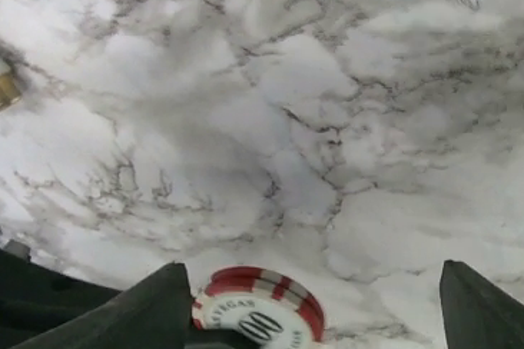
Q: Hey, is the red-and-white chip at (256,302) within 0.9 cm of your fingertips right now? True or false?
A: false
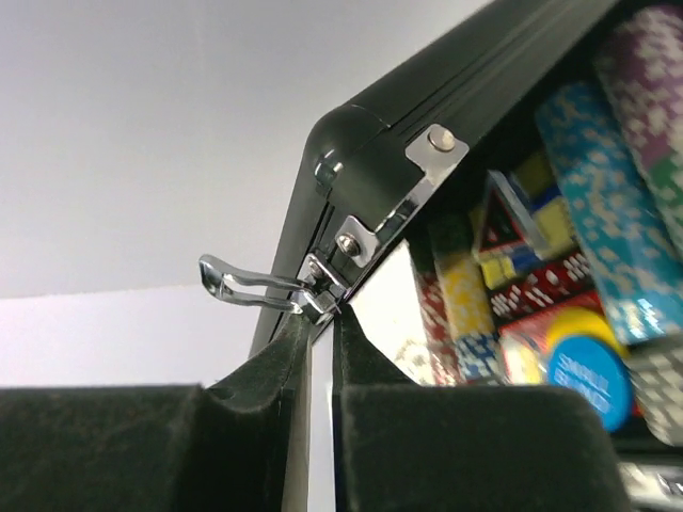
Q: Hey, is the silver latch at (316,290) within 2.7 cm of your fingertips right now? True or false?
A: true
